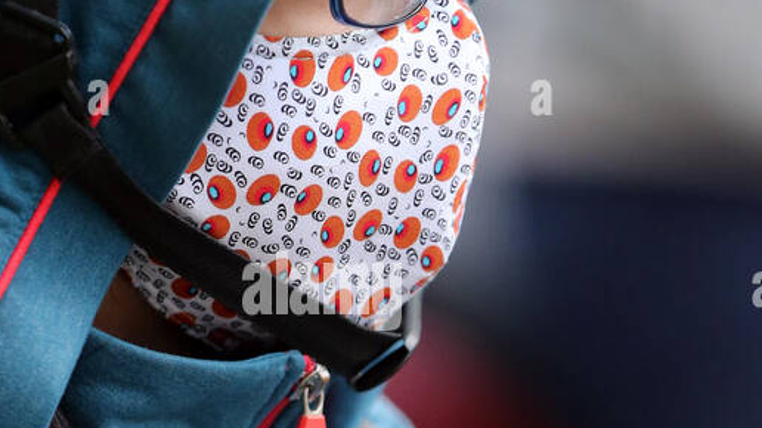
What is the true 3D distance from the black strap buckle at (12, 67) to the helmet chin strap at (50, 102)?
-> 19 mm.
